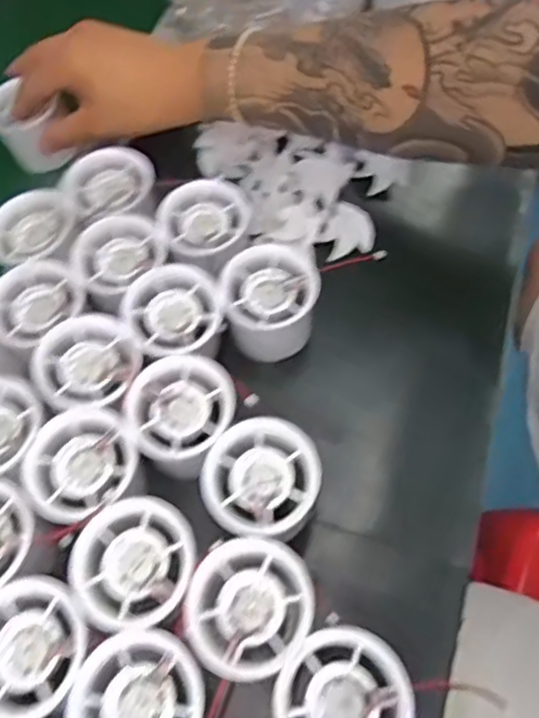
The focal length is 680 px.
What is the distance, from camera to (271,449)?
1.193 ft

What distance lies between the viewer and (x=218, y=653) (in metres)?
0.33

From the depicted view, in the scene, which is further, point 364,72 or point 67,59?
point 67,59

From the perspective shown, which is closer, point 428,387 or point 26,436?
point 26,436

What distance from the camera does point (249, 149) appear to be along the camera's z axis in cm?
48.5

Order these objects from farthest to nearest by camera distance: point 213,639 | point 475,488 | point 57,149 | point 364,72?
point 57,149, point 475,488, point 364,72, point 213,639

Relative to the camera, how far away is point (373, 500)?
0.40 m

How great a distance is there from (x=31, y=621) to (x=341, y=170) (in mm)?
332

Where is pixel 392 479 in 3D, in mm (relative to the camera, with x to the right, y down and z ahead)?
(71, 67, 405)

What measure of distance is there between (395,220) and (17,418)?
0.30 meters

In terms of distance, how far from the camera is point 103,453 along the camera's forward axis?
36.9cm

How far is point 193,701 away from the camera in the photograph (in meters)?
0.32

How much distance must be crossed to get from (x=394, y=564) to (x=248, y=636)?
0.10m

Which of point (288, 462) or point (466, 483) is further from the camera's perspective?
point (466, 483)

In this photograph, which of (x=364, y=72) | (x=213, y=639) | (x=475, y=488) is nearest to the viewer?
(x=213, y=639)

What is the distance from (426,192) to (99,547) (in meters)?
0.32

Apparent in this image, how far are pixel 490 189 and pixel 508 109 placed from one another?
0.14 meters

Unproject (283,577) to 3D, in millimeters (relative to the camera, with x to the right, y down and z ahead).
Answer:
(6, 101, 336)

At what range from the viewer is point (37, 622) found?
0.34m

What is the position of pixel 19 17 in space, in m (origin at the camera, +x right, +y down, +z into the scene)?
(-0.700, -0.951, 1.755)

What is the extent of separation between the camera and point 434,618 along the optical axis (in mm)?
373

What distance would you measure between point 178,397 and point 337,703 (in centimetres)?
16.3

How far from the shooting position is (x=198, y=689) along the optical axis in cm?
32.0
